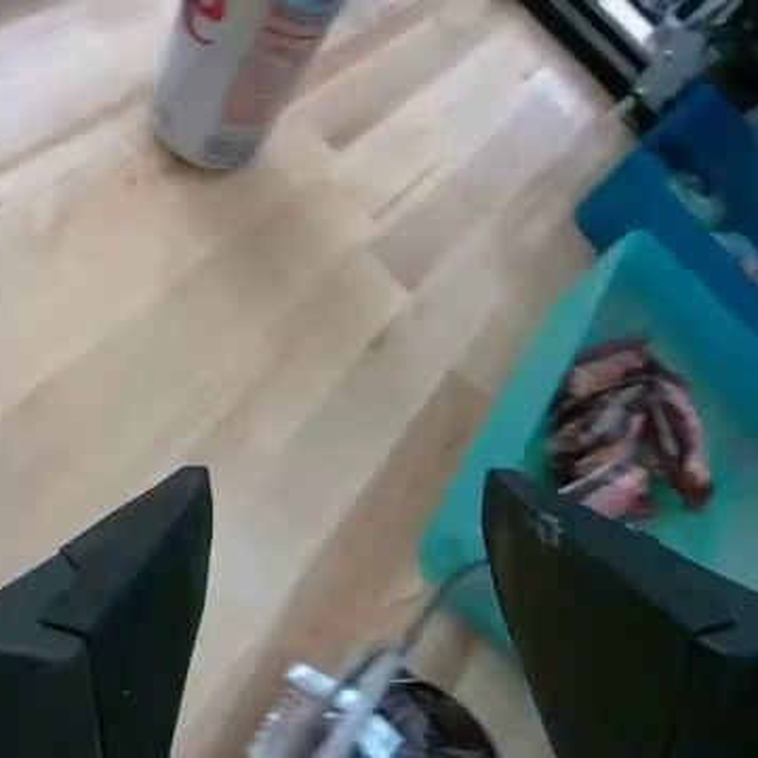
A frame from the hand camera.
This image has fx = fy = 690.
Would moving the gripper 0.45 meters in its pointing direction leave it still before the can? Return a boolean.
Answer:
False
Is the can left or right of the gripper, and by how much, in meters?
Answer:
Left 0.032 meters
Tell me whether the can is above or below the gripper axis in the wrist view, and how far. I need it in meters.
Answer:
Up 0.094 meters
